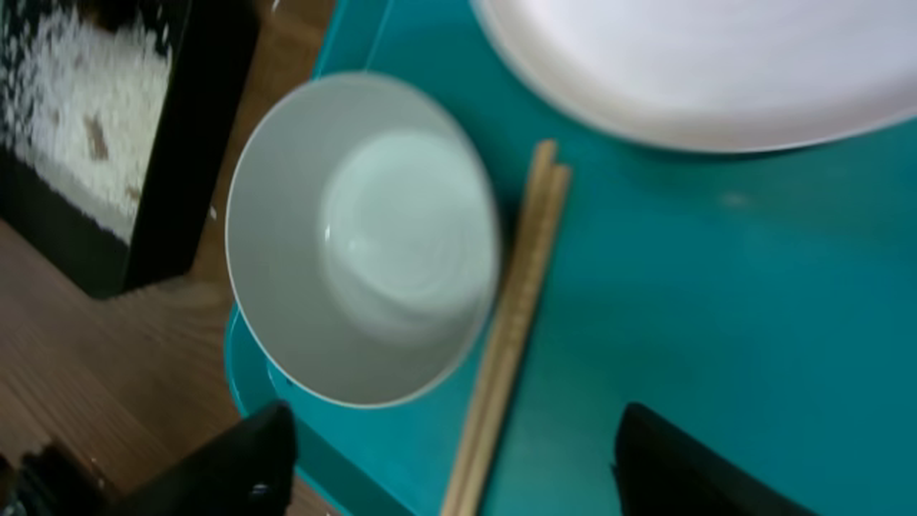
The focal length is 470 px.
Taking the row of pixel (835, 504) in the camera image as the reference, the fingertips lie above it.
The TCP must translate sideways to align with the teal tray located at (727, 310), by 9 cm right.
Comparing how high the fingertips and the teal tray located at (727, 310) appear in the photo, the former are lower.
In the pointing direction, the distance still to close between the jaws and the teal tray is 7 cm.
